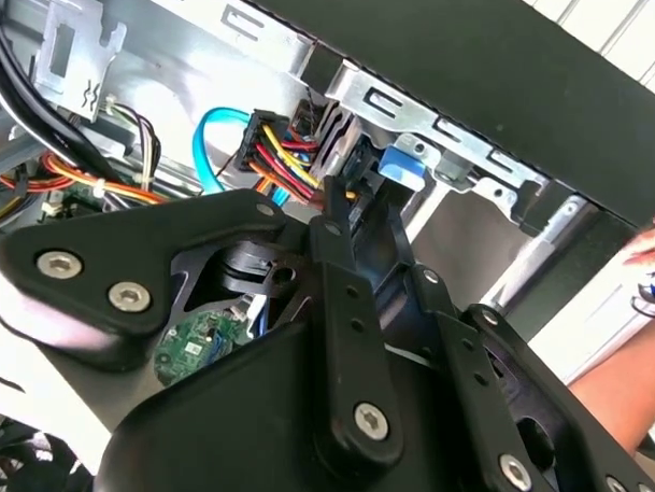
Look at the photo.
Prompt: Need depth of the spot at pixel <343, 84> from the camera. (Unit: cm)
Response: About 12.7 centimeters

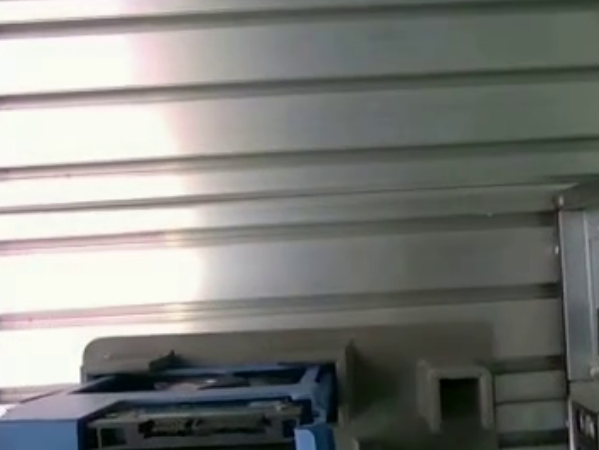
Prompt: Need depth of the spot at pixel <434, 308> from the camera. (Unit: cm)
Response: About 35.7 centimeters

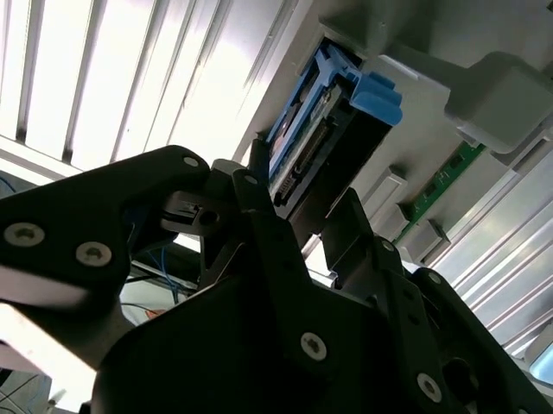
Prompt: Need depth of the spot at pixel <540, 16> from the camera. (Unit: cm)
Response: About 22.5 centimeters

